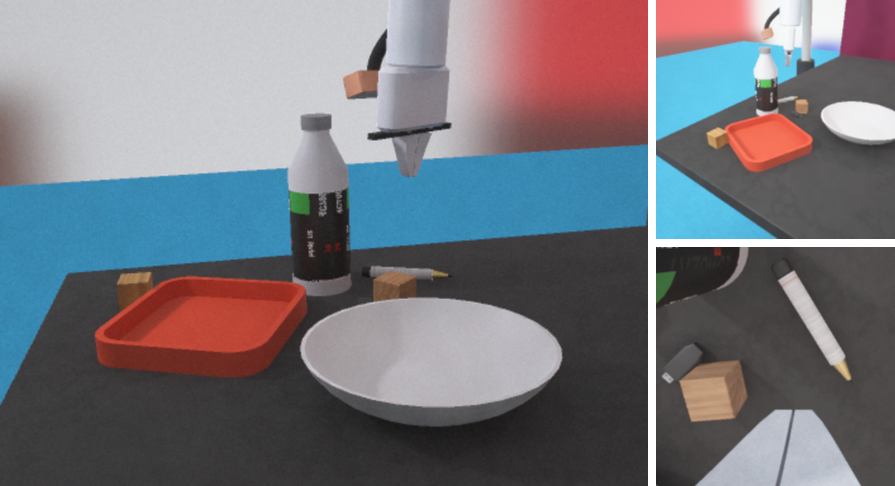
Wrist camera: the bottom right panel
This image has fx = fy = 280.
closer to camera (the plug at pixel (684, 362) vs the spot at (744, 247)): spot at (744, 247)
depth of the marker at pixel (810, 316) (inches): 7
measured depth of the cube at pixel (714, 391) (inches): 7
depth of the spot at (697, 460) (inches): 10
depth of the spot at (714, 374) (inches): 7
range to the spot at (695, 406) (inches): 8
